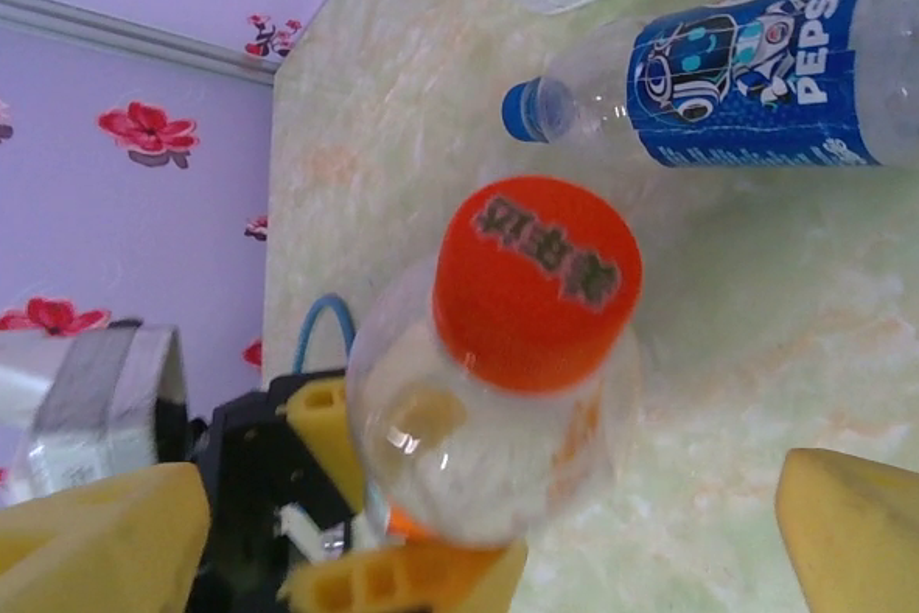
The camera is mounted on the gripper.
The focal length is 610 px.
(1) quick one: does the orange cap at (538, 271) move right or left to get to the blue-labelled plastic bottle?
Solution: right
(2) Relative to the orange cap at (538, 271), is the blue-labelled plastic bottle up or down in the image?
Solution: up
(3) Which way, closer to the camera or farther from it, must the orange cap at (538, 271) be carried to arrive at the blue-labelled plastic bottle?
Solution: farther
